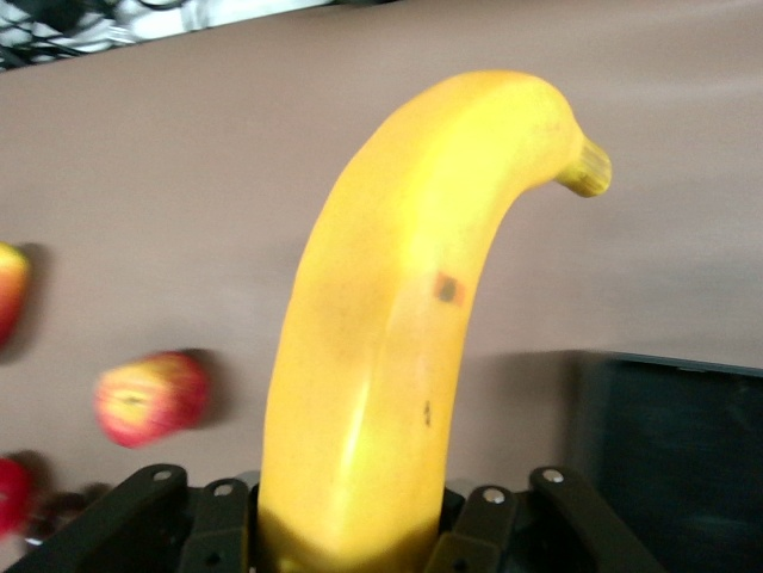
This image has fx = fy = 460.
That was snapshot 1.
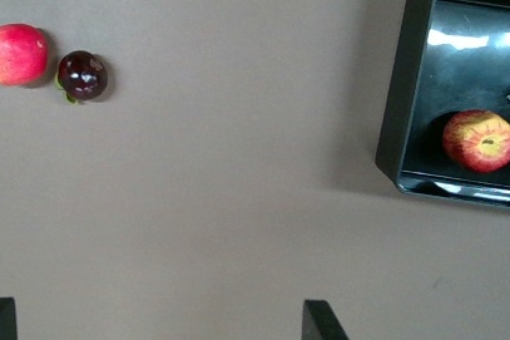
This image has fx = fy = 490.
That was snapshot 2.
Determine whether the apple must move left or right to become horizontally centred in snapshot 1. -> Right
